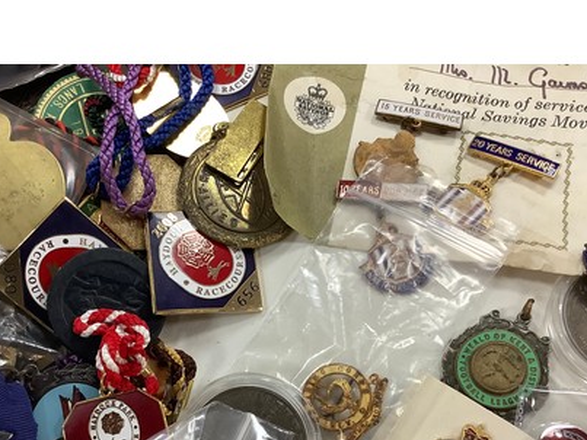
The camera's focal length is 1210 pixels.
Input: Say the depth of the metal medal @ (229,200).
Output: 15.8 in
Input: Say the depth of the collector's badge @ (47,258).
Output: 15.4 in
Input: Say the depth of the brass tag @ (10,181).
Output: 15.8 in
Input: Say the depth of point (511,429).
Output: 14.6 in
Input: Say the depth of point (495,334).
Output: 15.0 in
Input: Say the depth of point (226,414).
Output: 14.9 in
